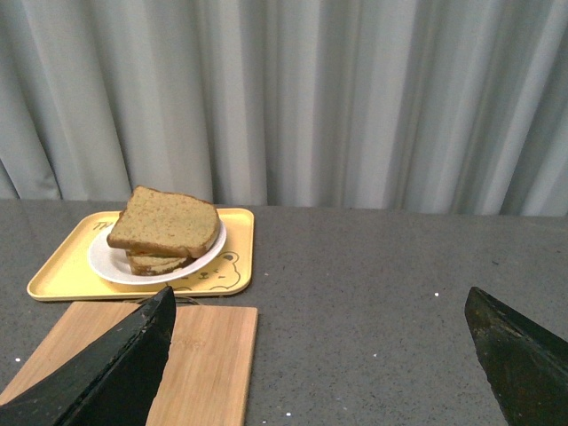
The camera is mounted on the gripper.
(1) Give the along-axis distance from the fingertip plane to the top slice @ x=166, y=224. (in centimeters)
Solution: Projected onto the approach axis, the distance from the fingertips to the top slice @ x=166, y=224 comes to 35.9 cm.
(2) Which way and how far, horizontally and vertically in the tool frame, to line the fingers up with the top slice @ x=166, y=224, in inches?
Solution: To center the top slice @ x=166, y=224 on the tool axis, the gripper moves 7.1 in to the left and 7.6 in down.
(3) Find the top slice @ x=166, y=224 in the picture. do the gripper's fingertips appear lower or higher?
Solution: In the picture, the gripper's fingertips appear lower than the top slice @ x=166, y=224.
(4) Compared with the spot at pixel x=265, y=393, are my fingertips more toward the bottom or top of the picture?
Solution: The fingertips are closer to the top edge than the spot at pixel x=265, y=393.
